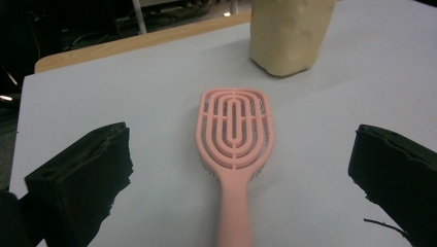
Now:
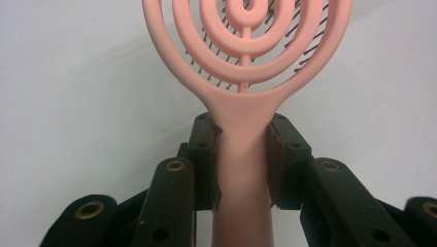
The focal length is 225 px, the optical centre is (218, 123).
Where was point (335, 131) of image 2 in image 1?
[323, 153]
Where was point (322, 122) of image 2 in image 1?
[313, 147]
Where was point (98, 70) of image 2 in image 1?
[152, 105]
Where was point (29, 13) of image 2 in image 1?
[108, 69]
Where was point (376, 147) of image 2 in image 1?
hidden
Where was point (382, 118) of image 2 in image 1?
hidden
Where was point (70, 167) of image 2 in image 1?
hidden
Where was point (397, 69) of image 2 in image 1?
[368, 117]
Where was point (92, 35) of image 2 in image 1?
[149, 83]
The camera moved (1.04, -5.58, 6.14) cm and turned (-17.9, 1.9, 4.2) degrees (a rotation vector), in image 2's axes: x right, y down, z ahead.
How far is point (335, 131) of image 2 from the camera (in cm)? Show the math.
Match in image 1: (323, 153)
Lens distortion: small
Corrected for the turn = (323, 153) rotated by (17.9, -1.9, -4.2) degrees = (315, 75)
Shift in y = 75 - 131 = -56 px
Pixels from centre = 75 - 123 = -48 px
Depth = (focal length · move down - pixels from centre · move ahead) / shift = (225 · (-5.58) - (-48) · 6.14) / (-56) = (-1255.5 - (-294.72)) / (-56) = -960.78 / (-56) = 17.2 cm
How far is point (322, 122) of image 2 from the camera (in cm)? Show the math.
Match in image 1: (313, 147)
Lens distortion: small
Corrected for the turn = (313, 147) rotated by (17.9, -1.9, -4.2) degrees = (305, 69)
Shift in y = 69 - 122 = -53 px
Pixels from centre = 69 - 123 = -54 px
Depth = (focal length · move down - pixels from centre · move ahead) / shift = (225 · (-5.58) - (-54) · 6.14) / (-53) = (-1255.5 - (-331.56)) / (-53) = -923.94 / (-53) = 17.4 cm
